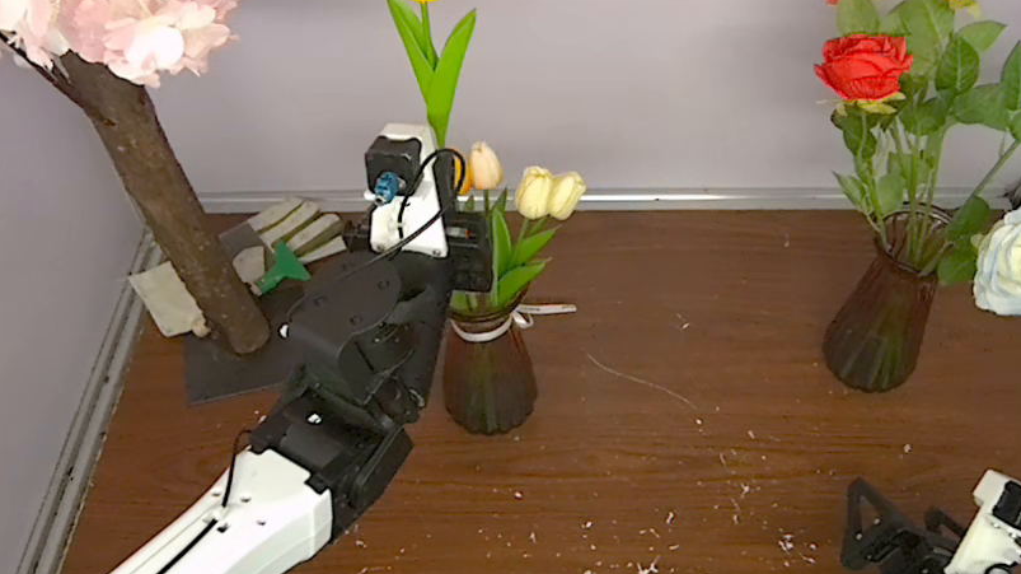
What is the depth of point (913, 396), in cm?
104.1
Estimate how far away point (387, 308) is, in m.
0.534
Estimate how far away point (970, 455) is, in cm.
99.1
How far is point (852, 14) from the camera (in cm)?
82.7
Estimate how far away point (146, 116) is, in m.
0.822
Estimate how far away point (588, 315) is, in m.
1.125
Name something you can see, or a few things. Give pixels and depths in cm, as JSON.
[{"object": "white rose large", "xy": [1020, 267], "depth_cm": 70.6}, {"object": "red rose", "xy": [863, 73], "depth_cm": 79.2}, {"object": "right purple glass vase", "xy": [877, 330], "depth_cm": 97.5}]
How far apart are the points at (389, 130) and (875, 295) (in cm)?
57.6
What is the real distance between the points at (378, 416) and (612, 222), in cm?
68.9
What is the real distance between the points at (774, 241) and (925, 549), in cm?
53.9
